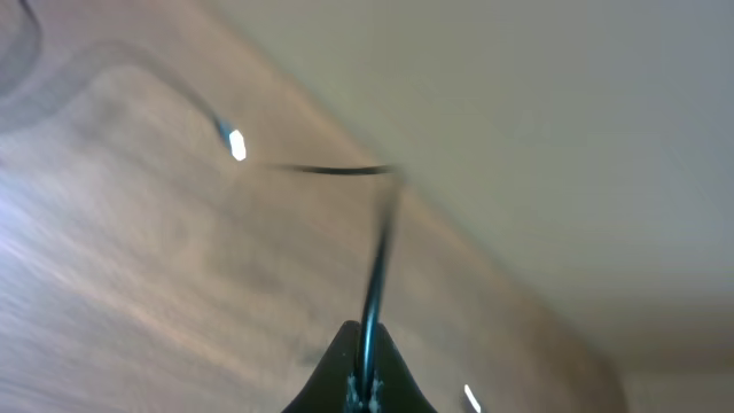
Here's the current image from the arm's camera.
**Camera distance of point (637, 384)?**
Maybe 977 millimetres.

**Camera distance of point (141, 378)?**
Maybe 314 millimetres.

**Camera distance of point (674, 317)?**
Maybe 752 millimetres.

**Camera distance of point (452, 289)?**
Maybe 642 millimetres.

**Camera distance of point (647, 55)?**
Maybe 420 millimetres.

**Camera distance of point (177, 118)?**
Maybe 426 millimetres.

